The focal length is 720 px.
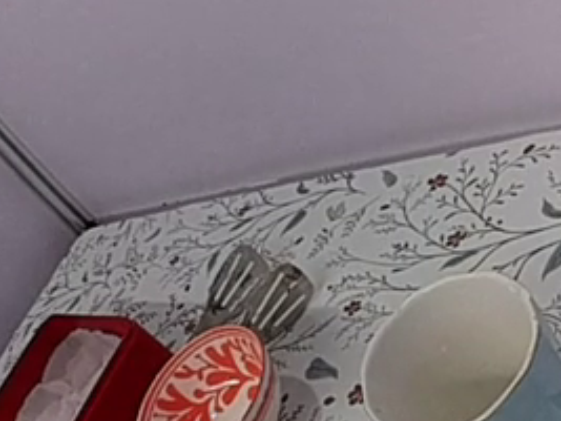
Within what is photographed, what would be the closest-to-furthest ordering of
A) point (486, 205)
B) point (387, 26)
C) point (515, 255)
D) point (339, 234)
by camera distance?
point (515, 255) → point (486, 205) → point (387, 26) → point (339, 234)

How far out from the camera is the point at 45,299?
92.4cm

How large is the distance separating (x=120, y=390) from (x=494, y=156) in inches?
13.85

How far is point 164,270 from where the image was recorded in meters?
0.750

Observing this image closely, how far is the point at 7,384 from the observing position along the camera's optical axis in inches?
26.87

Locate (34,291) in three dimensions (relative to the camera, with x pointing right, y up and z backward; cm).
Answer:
(-35.9, -11.3, -100.2)

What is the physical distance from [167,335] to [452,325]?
15.63 inches

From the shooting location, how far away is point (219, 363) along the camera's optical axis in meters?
0.507

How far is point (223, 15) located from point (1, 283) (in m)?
0.556

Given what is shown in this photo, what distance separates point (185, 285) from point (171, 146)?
0.181m

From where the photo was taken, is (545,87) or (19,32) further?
(19,32)

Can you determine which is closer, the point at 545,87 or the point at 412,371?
the point at 412,371

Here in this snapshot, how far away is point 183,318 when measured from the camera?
661mm

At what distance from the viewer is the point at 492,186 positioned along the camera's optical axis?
517 mm

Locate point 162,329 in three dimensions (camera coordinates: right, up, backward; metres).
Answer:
(-0.113, -0.111, -0.672)

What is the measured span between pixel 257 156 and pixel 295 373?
0.982ft

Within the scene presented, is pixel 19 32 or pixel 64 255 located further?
pixel 64 255

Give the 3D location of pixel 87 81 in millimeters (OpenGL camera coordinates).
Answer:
(-222, 144, -792)

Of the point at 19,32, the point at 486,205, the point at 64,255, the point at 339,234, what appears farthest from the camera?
the point at 64,255

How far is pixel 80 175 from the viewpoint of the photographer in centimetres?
97.0

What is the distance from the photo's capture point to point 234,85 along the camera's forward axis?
0.687 m

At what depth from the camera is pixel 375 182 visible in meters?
0.620

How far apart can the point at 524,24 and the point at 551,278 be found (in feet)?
0.635
